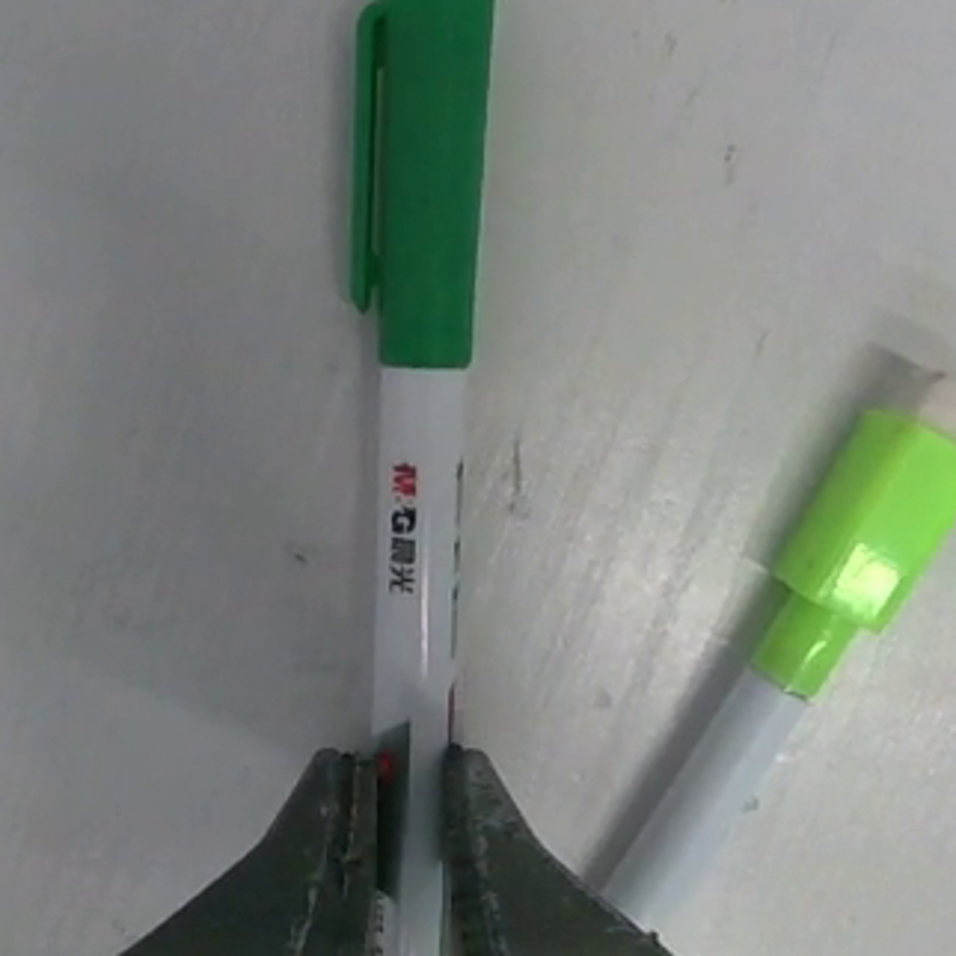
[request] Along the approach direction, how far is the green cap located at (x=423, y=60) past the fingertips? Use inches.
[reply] Estimated 1.8 inches.
